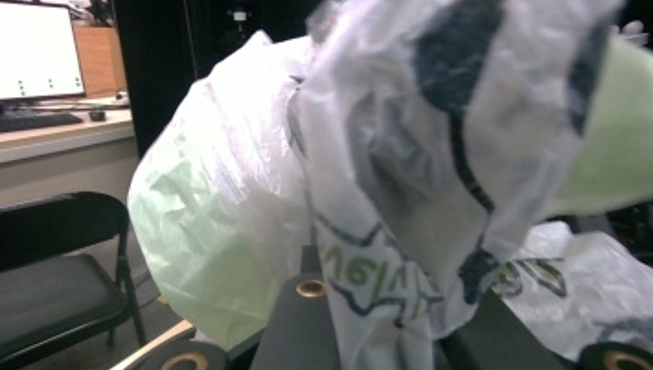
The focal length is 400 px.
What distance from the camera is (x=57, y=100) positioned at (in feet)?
5.668

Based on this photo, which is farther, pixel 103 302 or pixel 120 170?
pixel 120 170

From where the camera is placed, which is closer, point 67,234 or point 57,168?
point 67,234

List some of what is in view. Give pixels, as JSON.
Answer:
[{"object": "pale green bag", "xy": [635, 135]}]

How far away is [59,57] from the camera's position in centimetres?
168.3

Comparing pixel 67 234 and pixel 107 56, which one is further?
pixel 107 56

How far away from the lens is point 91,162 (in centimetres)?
158.7

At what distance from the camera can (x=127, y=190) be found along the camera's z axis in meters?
1.748

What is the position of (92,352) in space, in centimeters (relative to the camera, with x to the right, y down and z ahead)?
(-84.4, 60.4, 140.7)

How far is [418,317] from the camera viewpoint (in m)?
0.063

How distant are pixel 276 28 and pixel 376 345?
1536 mm

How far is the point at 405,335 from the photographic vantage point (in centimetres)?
6.4

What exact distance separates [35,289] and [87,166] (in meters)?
0.642

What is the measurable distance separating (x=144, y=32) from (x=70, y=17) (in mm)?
511

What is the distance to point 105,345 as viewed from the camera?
4.743ft

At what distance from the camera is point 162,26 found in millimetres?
1460

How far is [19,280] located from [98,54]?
1.466 m

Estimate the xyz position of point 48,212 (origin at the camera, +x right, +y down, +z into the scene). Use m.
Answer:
(-0.591, 0.059, 0.841)
